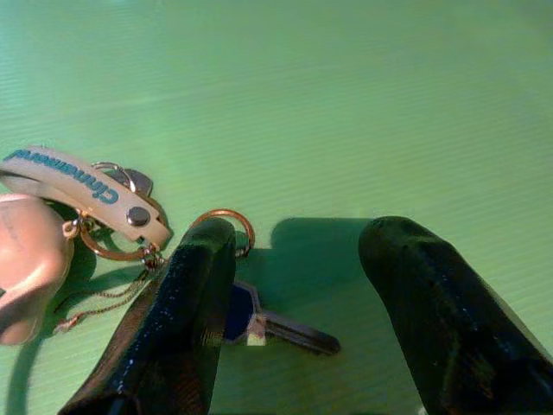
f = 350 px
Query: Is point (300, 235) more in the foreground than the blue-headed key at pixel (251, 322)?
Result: No.
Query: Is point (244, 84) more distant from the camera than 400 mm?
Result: No.
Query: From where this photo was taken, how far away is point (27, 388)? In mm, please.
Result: 105 mm.
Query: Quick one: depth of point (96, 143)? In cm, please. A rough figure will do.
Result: 15 cm.
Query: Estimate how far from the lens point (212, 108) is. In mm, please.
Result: 164 mm.
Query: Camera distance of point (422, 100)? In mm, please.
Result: 177 mm.
